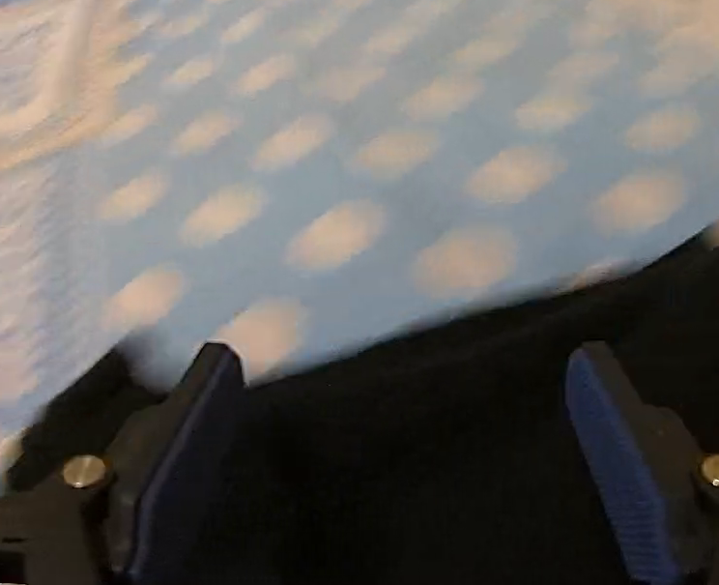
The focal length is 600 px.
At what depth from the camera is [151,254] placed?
0.884 feet

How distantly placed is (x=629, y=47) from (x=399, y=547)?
12.56 inches

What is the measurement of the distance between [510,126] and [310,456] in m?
0.194

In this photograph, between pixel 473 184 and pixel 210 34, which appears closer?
pixel 473 184

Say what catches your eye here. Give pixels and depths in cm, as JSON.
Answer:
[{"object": "blue polka-dot bedspread", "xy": [322, 120], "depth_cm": 30.8}, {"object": "black pants", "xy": [420, 555], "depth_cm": 16.4}]

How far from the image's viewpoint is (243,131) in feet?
1.036

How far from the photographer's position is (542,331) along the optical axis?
0.195 m

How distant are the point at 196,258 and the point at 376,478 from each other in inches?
5.35

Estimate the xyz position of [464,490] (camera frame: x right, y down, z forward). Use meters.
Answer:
(0.031, 0.062, 0.173)

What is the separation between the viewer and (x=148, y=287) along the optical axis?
10.09 inches

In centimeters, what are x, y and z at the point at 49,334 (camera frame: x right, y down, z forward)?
(-14.3, 2.4, 24.7)

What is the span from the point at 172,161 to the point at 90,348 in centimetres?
12.1

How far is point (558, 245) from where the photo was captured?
0.237 m

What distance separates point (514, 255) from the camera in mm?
236

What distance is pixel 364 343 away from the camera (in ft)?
0.730

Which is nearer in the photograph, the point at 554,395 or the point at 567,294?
the point at 554,395

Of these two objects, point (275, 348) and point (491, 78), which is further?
point (491, 78)

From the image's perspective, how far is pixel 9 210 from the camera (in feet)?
1.002
